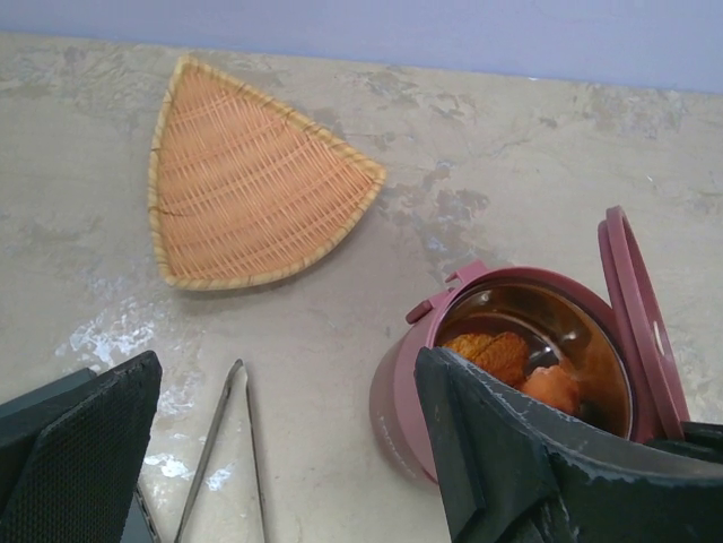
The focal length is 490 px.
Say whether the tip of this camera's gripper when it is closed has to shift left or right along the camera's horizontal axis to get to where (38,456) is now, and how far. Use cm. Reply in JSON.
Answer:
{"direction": "left", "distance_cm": 3.2}

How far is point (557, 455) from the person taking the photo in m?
0.076

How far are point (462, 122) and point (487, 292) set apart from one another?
0.329 metres

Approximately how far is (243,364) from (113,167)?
0.777ft

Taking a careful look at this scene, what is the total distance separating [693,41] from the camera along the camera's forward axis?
61.3cm

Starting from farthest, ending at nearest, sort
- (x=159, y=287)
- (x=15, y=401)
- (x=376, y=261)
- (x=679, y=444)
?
1. (x=376, y=261)
2. (x=159, y=287)
3. (x=15, y=401)
4. (x=679, y=444)

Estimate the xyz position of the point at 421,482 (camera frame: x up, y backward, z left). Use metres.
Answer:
(-0.178, -0.416, -0.050)

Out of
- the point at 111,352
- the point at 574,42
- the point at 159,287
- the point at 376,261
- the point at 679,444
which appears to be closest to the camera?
the point at 679,444

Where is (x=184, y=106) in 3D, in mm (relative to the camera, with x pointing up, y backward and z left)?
(158, -457, 171)

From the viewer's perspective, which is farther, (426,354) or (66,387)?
(66,387)

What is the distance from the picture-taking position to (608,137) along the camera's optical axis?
623mm

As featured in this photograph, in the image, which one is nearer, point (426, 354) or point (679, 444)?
point (426, 354)

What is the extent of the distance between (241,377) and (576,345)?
26.2 centimetres

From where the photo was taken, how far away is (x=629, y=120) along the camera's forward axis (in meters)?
0.643

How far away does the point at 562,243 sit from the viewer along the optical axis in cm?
54.6

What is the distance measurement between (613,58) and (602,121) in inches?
3.05

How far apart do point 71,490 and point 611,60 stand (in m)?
0.723

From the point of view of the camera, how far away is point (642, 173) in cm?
61.2

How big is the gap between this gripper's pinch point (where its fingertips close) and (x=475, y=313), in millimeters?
202

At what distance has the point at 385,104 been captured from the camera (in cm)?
56.8

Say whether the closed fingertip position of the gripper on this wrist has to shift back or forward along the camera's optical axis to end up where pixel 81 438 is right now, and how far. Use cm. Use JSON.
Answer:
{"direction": "back", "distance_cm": 5.9}

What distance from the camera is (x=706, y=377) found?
520mm

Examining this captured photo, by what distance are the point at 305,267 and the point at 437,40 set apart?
0.325 meters

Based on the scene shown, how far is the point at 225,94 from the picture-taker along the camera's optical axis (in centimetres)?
47.5

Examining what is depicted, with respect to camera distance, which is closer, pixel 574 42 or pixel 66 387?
pixel 66 387

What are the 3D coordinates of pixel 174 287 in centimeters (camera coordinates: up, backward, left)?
(-1.5, -43.1, 17.1)

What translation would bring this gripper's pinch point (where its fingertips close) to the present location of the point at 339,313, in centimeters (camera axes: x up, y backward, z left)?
(-1.5, -31.0, 0.2)
